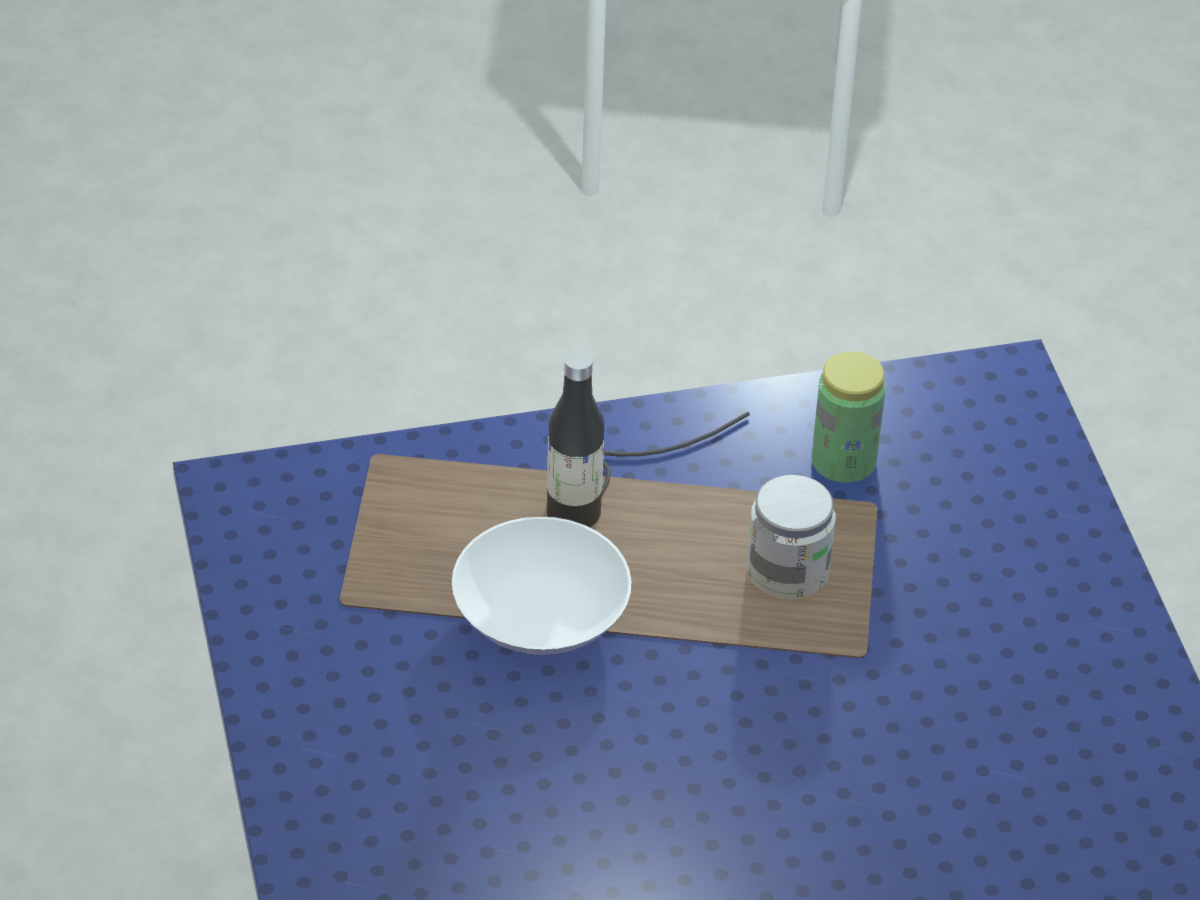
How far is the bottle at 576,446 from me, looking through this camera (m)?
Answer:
3.60m.
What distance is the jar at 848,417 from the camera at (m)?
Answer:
3.69m.
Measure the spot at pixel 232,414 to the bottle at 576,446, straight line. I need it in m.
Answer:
1.44m.
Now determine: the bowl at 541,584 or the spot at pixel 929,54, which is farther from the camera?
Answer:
The spot at pixel 929,54.
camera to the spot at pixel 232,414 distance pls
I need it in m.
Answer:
4.95m.
